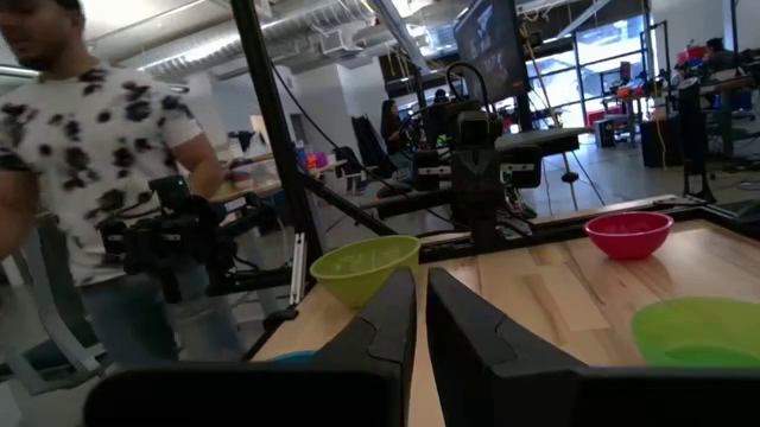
Q1. vertical distance from gripper axis to the green bowl at (695, 332) (tool frame)?
[A] down: 17.9 centimeters [B] up: 17.9 centimeters
A1. [A]

Q2. how much to nudge the hand left or right for the green bowl at (695, 332)
[A] left: 28.8 centimeters [B] right: 28.8 centimeters
A2. [B]

Q3. Ignoring left-right and up-down, how far ahead of the fingers along the gripper's axis is the green bowl at (695, 332)?
[A] 71.7 centimeters [B] 20.9 centimeters [C] 38.7 centimeters [D] 132.8 centimeters
A3. [B]

